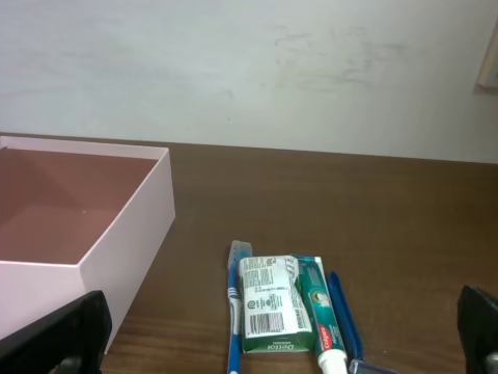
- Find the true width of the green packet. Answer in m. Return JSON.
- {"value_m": 0.048}
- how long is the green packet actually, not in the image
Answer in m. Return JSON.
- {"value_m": 0.083}
